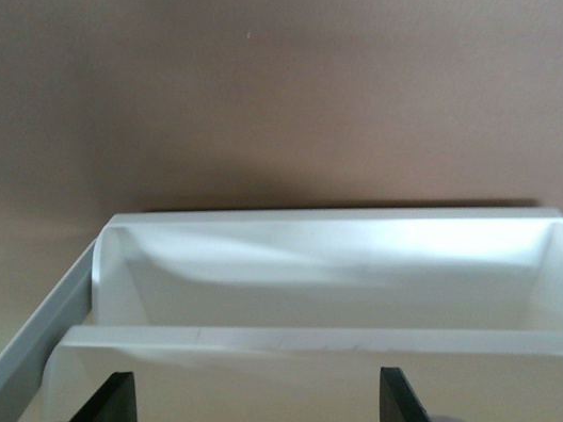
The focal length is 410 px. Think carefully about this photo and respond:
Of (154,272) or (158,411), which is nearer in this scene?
(158,411)

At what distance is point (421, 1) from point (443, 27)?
15mm

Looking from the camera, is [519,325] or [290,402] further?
[519,325]

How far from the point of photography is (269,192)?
24.2 cm

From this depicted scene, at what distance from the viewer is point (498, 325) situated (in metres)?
0.243

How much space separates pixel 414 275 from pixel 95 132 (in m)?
0.196

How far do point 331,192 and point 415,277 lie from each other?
0.068 meters

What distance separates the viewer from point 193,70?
0.207 m

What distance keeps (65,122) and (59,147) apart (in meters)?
0.018

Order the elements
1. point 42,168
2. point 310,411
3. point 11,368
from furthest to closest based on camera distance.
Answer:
point 42,168 → point 310,411 → point 11,368

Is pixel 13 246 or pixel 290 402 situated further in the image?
pixel 13 246

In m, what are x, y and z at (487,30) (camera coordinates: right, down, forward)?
(0.092, -0.081, 0.184)

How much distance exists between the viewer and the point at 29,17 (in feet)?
0.657

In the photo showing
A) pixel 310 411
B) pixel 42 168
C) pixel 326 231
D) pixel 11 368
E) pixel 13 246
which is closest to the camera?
pixel 11 368

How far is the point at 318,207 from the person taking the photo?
0.803 feet

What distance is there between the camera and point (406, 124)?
21.2cm

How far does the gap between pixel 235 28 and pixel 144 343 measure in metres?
0.154

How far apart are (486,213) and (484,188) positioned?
0.018 meters

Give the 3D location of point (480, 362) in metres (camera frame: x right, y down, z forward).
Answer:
(0.087, 0.066, 0.177)

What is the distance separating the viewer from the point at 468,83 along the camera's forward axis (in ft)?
0.648

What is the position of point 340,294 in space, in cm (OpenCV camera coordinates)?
(3.5, 5.0, 24.5)

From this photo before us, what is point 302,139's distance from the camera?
8.74 inches

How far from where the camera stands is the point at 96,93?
8.59 inches
